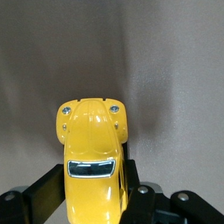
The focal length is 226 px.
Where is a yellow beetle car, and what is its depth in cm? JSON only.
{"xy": [91, 165], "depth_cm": 13.3}
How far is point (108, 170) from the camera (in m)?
0.133
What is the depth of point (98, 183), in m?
0.131
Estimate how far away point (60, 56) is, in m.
0.152
